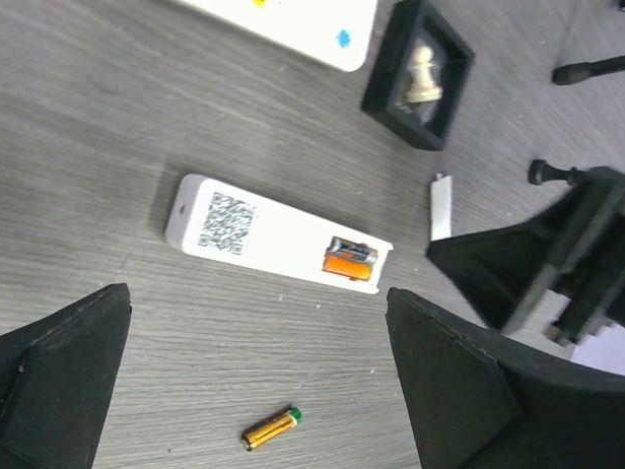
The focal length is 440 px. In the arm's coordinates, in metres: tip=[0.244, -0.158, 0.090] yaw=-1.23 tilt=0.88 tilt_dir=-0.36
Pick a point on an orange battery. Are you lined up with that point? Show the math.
Orange battery: pixel (355, 269)
Going straight down, the gripper lands at: (158, 252)
Gap right in the picture ≈ 0.119 m
Gap up in the picture ≈ -0.025 m
Picture right, in the arm's axes = (cos(yaw), sin(yaw)) = (cos(-1.23), sin(-1.23)) = (0.334, -0.942)
Picture up, in the arm's axes = (-sin(yaw), cos(yaw)) = (0.942, 0.334)
Move = gap right × picture right + gap up × picture up = 0.119 × (0.334, -0.942) + (-0.025) × (0.942, 0.334) = (0.016, -0.120) m
Target = tip + move = (0.244, -0.158) + (0.016, -0.120) = (0.260, -0.278) m
Length of the move = √(0.016² + (-0.120)²) = 0.121 m
Lined up (within 0.02 m)? 0.121 ≥ 0.02, so no
